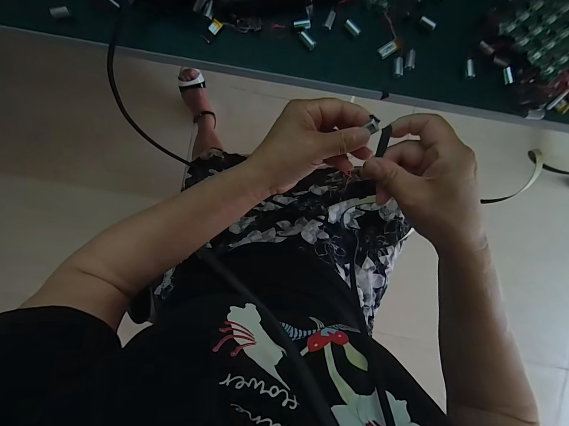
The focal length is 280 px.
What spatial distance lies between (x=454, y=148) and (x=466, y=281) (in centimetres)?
11.0

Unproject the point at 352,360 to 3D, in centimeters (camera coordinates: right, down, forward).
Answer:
(4.9, 10.8, 20.7)

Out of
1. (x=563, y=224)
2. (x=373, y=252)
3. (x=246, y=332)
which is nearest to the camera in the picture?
(x=246, y=332)

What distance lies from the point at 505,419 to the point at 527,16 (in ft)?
1.278

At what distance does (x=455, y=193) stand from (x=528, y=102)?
0.729 feet

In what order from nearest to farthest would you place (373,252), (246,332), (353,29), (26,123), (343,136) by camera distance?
(246,332)
(343,136)
(353,29)
(373,252)
(26,123)

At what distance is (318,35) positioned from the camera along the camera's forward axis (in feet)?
1.062

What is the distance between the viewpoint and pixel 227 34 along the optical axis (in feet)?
1.051

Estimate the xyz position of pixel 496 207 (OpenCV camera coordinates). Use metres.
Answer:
(0.914, -0.023, 1.225)

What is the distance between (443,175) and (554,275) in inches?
51.01

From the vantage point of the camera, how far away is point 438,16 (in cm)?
32.8

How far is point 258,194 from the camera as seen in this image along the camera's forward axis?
257mm

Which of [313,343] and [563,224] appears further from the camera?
[563,224]

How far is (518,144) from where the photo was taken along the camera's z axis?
1062mm

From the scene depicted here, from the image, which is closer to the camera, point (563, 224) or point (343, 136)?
point (343, 136)

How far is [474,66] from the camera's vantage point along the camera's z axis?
1.055 feet

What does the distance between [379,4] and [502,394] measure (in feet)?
1.353

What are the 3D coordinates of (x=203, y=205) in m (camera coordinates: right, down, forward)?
(-0.072, -0.007, 0.253)

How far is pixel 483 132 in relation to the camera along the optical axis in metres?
1.134

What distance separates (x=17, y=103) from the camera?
113.4 cm

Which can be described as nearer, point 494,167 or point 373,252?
point 373,252

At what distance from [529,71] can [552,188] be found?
1068 mm

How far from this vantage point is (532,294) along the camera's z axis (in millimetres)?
1137
